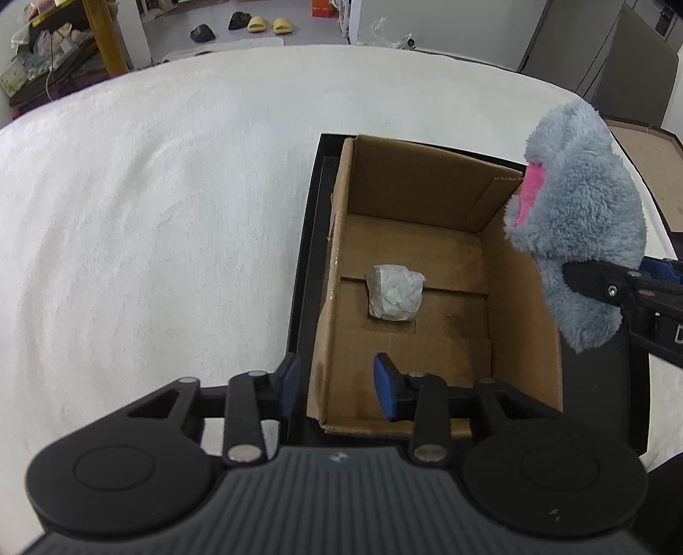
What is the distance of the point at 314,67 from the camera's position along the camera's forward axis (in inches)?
17.01

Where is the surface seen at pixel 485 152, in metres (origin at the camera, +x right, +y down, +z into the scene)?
(0.201, -0.180, 0.370)

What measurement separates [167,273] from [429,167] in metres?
0.256

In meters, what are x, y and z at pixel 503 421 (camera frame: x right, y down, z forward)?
(0.043, 0.036, 0.069)

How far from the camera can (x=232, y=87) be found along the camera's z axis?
1.333 feet

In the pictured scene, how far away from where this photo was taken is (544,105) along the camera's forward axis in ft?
1.463

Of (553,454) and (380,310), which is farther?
(380,310)

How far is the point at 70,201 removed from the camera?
1.034 ft

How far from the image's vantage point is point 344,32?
128.3 centimetres

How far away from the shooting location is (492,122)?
40.2cm

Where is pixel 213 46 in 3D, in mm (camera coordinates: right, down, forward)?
(-649, -1243, 1218)

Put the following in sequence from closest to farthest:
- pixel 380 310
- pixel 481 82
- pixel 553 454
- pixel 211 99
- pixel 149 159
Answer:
pixel 553 454 < pixel 380 310 < pixel 149 159 < pixel 211 99 < pixel 481 82

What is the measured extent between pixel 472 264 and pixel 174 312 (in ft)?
0.918

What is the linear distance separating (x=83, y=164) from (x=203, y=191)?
0.255m

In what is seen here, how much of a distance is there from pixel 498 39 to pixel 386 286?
66.29 inches

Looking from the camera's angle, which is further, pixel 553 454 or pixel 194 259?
pixel 194 259

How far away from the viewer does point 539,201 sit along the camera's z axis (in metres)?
0.134

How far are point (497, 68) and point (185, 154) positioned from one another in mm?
615

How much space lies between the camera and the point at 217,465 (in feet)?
0.182

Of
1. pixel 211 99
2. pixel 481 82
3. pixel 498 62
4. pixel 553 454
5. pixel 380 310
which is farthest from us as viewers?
pixel 498 62

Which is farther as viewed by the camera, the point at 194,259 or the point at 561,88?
the point at 561,88

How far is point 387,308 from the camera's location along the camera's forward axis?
0.238m

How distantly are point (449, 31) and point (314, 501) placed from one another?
1.709 metres
